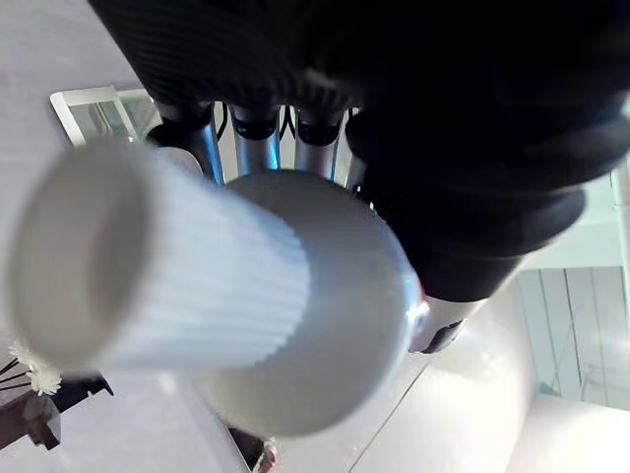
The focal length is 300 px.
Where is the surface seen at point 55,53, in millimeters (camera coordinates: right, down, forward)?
(-390, -274, 424)

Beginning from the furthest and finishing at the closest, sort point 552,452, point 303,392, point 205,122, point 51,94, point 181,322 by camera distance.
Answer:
point 552,452, point 51,94, point 205,122, point 303,392, point 181,322

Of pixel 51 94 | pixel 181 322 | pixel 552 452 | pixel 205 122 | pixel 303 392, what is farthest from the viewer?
pixel 552 452

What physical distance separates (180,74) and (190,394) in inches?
22.34

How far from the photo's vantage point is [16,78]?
0.392 metres

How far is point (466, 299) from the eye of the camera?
2.98 inches

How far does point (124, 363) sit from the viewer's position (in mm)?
44

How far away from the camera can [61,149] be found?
0.422 m

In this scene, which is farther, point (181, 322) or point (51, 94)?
point (51, 94)

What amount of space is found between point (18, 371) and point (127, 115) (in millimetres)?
386

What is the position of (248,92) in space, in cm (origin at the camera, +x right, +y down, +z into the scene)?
(-1.6, -3.2, 6.4)

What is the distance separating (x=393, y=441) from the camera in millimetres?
821

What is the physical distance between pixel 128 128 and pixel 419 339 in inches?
21.95

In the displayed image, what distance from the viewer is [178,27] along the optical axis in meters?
0.051

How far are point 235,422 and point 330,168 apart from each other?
0.103 m

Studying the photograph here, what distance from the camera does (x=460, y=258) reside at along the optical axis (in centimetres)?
6.6

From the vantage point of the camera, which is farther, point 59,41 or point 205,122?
point 59,41

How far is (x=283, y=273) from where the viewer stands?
5.0cm

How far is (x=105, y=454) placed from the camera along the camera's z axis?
422mm

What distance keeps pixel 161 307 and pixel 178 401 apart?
1.857 feet

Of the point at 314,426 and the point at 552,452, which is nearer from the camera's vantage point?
the point at 314,426

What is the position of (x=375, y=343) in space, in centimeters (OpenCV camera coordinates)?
(1.0, 1.9, 5.6)
